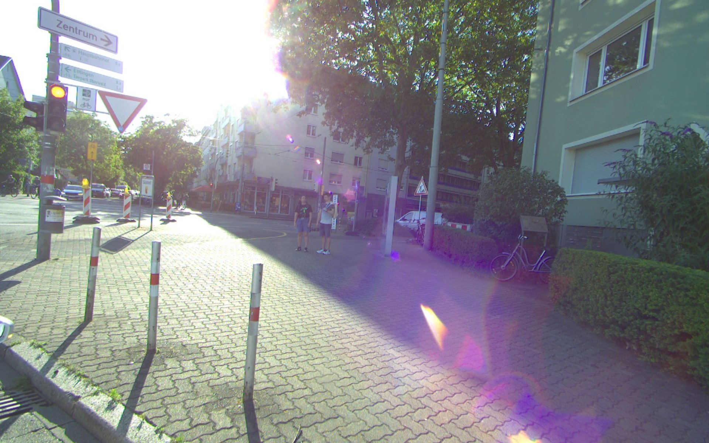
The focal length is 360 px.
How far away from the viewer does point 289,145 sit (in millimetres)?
44850

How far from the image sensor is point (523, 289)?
25.8 feet

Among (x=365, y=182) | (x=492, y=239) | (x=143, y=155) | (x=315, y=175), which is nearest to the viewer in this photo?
(x=492, y=239)

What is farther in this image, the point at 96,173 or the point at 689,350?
the point at 96,173

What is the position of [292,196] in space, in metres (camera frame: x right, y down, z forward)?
(-7.94, -4.17, 45.40)

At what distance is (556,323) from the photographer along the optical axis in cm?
536

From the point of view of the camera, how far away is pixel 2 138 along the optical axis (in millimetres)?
36682

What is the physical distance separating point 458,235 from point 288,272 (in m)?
5.39

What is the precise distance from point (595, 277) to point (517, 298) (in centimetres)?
227

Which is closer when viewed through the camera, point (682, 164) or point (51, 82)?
point (682, 164)

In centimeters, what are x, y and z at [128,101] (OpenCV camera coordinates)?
(-440, -242, 705)

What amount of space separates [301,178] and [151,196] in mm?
33840

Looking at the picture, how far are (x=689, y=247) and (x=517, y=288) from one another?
343 cm

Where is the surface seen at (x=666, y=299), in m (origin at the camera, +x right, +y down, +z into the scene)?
(3.21, 0.68, 3.76)

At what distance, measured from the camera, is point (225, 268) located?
7.23 metres

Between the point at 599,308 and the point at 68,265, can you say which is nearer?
the point at 599,308

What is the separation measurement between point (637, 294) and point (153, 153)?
52.6m

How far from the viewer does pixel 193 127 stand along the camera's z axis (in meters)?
43.8

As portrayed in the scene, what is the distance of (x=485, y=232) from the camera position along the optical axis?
34.1 ft

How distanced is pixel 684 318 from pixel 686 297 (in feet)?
0.67

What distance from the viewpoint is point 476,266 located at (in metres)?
8.95

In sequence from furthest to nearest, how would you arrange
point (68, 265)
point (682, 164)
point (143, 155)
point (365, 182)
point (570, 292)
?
point (365, 182)
point (143, 155)
point (68, 265)
point (570, 292)
point (682, 164)

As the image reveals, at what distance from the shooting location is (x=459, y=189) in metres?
63.2
